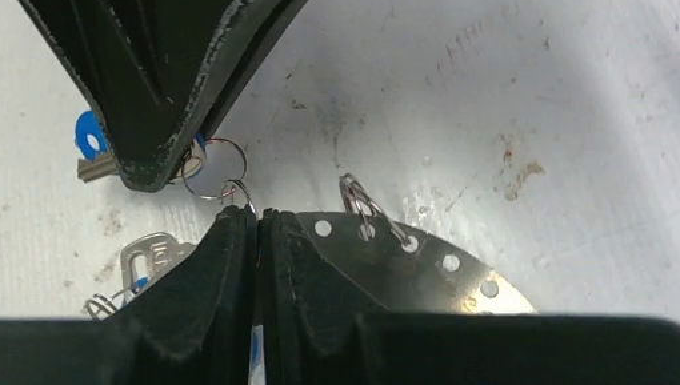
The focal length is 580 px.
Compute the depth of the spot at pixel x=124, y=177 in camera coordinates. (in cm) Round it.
Around 16 cm.
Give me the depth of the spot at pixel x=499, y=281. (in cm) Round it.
Around 18 cm.
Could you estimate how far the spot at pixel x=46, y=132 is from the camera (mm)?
Around 207 mm.
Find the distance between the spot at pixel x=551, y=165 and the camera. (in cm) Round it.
Around 19 cm.
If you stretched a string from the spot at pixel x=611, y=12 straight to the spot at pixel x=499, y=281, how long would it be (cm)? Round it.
Around 10 cm.
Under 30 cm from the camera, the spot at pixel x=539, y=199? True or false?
True.
